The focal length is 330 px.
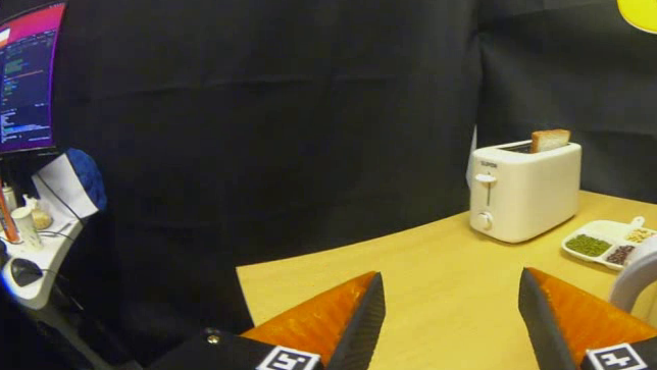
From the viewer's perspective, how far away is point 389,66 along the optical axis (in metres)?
0.807

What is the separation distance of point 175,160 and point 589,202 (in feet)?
3.080

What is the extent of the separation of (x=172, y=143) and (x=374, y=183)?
0.532m

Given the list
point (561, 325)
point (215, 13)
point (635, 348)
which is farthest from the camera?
point (215, 13)

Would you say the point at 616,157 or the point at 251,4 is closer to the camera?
the point at 616,157

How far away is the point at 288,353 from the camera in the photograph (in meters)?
0.086

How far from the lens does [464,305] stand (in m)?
0.336

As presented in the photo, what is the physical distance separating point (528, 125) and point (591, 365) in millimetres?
873

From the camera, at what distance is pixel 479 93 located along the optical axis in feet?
2.910

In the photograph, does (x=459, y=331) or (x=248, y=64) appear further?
(x=248, y=64)

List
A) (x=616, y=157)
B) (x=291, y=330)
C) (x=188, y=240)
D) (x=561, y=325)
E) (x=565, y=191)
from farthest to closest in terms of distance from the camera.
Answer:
(x=188, y=240) > (x=616, y=157) > (x=565, y=191) > (x=291, y=330) > (x=561, y=325)

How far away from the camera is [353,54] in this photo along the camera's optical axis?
77.9 cm

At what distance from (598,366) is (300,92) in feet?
2.611

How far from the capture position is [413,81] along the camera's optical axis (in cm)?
83.1

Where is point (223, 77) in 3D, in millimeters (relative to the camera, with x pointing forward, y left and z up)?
(724, 262, 264)

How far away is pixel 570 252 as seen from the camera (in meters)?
0.365

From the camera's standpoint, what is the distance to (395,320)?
1.101 ft

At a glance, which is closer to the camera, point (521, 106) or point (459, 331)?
point (459, 331)

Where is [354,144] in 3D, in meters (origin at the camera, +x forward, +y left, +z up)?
(0.840, -0.064, 0.117)

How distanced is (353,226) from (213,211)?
369 mm

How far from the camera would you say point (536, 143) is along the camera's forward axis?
43.9 centimetres

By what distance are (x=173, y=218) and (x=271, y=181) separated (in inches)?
11.19

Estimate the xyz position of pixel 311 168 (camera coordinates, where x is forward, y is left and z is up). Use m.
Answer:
(0.831, 0.043, 0.044)
